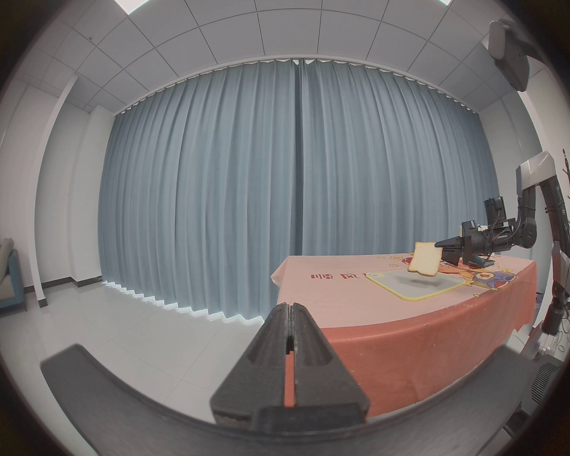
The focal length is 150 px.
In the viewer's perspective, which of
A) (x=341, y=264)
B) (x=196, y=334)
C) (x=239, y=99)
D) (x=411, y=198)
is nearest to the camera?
(x=341, y=264)

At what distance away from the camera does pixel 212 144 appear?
126.3 centimetres

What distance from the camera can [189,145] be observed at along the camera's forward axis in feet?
4.240

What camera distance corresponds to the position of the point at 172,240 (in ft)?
4.301

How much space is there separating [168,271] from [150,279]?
0.367m

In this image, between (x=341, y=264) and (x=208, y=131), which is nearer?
(x=341, y=264)

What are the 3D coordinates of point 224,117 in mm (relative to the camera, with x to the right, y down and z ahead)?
(-601, -1096, 1274)

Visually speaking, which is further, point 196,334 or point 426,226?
point 426,226

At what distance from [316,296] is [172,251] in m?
1.549

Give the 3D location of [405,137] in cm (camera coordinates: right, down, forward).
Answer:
(121.3, -90.6, 117.4)

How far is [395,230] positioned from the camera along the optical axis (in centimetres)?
118.7

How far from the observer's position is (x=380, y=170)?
1.207 meters

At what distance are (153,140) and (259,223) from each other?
1.692 m

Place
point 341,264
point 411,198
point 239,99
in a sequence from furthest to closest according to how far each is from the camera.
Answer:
point 239,99 > point 411,198 > point 341,264

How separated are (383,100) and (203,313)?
2936 mm

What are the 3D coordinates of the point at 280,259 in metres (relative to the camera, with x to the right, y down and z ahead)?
(-0.036, 0.253, 1.239)

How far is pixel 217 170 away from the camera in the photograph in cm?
129.7

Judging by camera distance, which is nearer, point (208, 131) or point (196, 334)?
point (196, 334)

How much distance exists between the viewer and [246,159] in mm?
1250

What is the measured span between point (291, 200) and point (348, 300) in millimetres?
1003

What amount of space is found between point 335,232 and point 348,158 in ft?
2.115

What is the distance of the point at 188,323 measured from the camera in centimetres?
115.3

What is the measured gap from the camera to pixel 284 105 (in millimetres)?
1233
